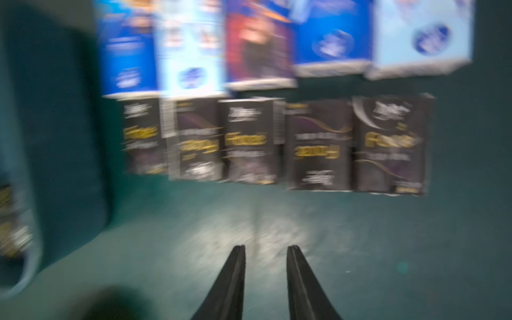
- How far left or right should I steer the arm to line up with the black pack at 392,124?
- Right: 8.8 cm.
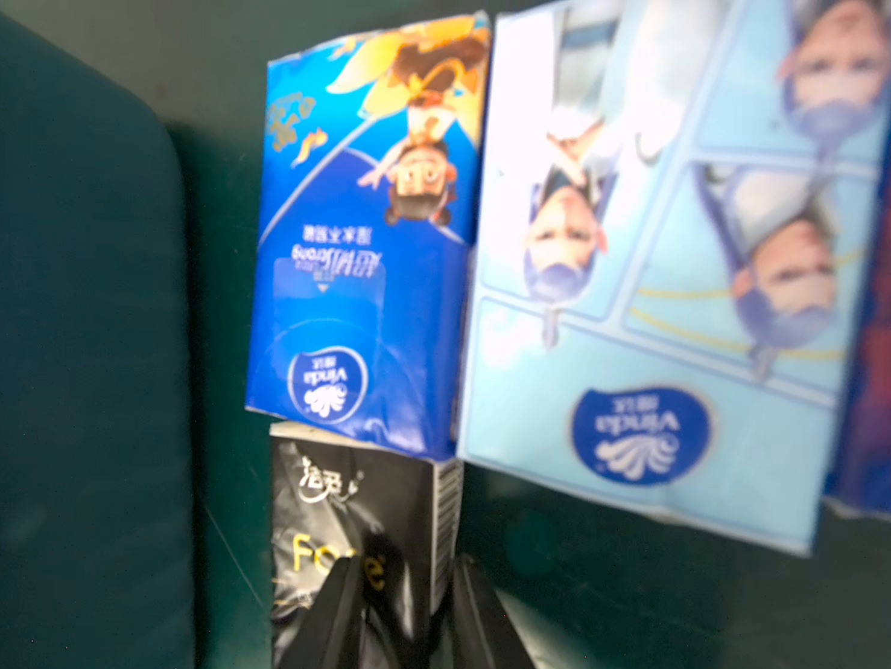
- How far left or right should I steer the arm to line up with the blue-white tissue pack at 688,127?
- Right: 4.3 cm.
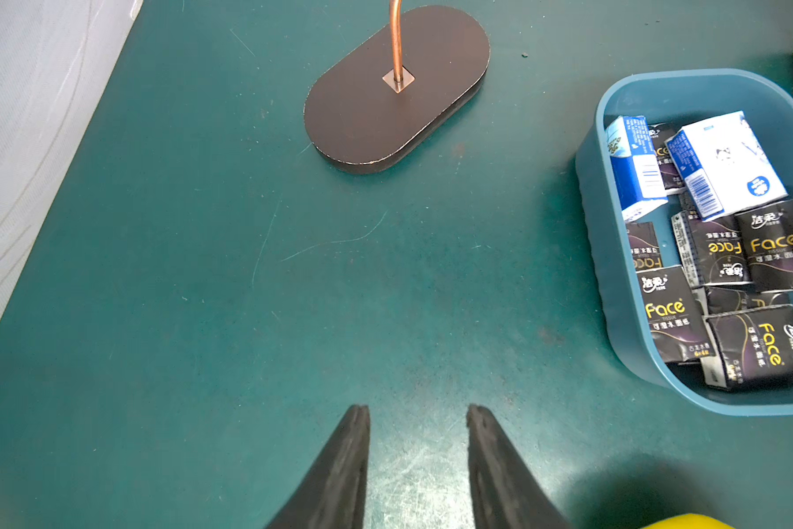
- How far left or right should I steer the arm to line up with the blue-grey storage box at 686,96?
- Right: 23.0 cm.
